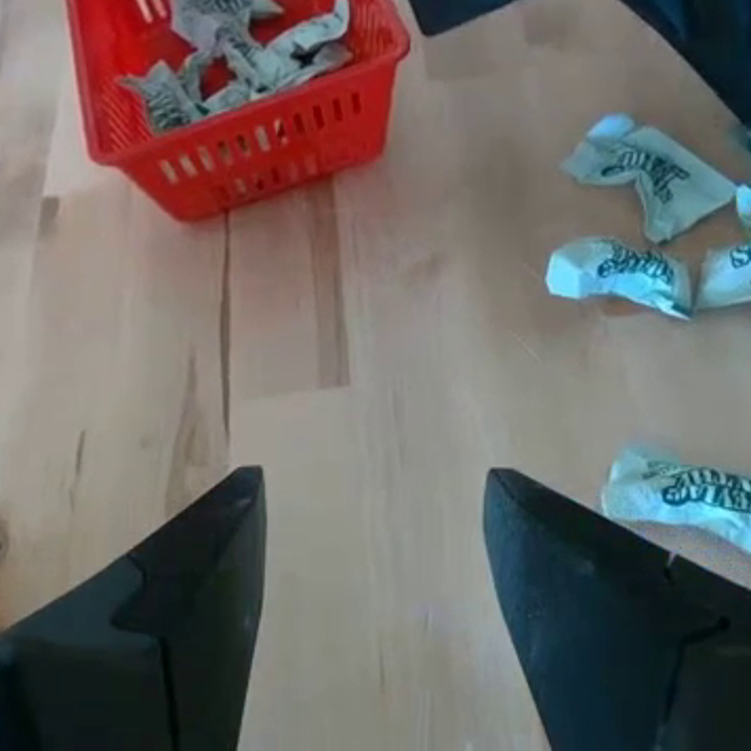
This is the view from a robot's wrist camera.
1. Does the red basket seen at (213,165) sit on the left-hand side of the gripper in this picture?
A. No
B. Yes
B.
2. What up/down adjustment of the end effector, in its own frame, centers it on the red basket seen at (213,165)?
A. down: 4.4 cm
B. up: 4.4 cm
B.
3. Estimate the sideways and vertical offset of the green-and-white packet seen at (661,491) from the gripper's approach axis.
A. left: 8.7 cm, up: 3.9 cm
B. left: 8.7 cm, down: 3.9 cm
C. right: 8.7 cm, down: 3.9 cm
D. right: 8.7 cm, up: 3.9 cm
C.
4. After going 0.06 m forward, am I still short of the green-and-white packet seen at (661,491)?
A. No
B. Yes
B.
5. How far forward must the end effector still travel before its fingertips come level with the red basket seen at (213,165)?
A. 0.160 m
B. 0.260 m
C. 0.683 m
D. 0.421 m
A.
